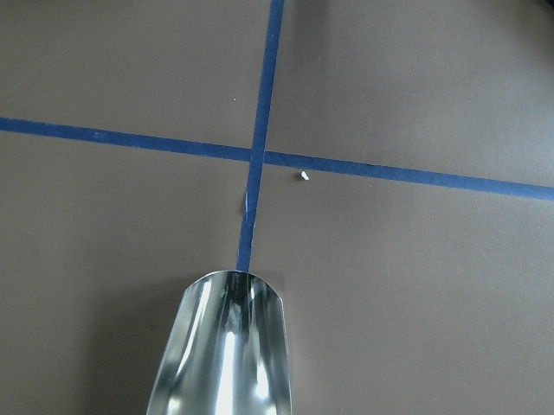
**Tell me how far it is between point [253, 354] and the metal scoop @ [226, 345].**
2.1 centimetres.

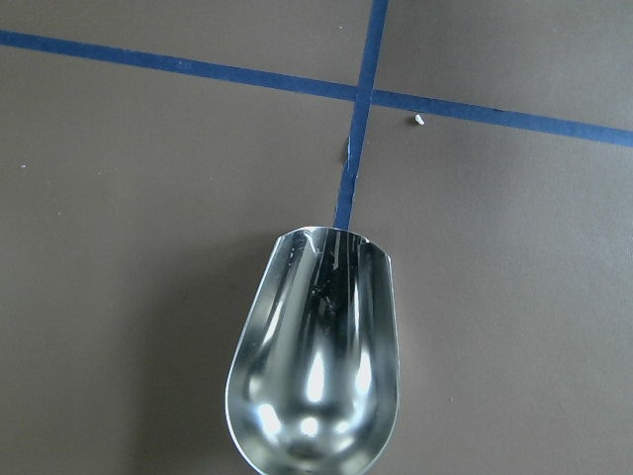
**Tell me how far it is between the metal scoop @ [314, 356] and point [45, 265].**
18.8 centimetres.

